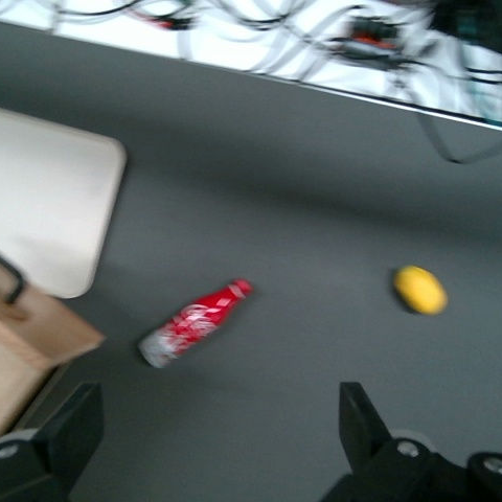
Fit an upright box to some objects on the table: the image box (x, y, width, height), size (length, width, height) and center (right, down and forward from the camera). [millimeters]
red soda bottle: [139, 279, 113, 89], [190, 53, 50], [-83, 107, 632] mm
yellow lemon: [393, 266, 55, 49], [101, 57, 40], [275, 68, 653] mm

